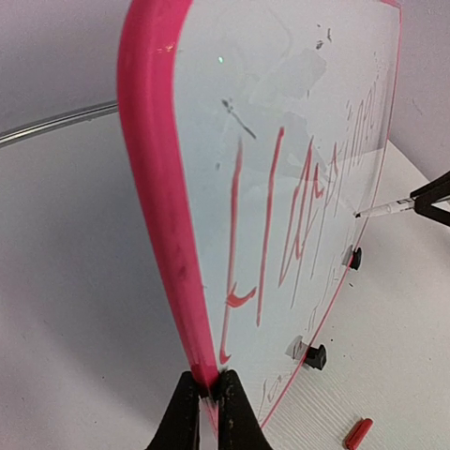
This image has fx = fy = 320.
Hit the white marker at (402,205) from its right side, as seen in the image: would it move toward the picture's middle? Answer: yes
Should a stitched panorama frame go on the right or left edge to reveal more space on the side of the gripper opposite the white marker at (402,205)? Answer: left
